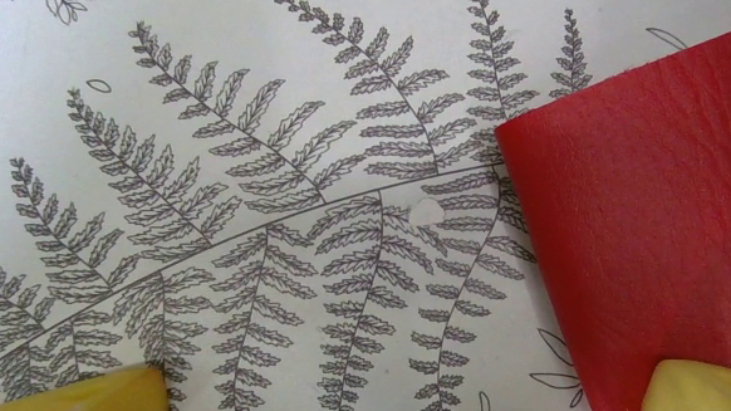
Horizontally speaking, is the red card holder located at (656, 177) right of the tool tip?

Yes.

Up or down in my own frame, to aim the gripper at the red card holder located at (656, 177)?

Up.

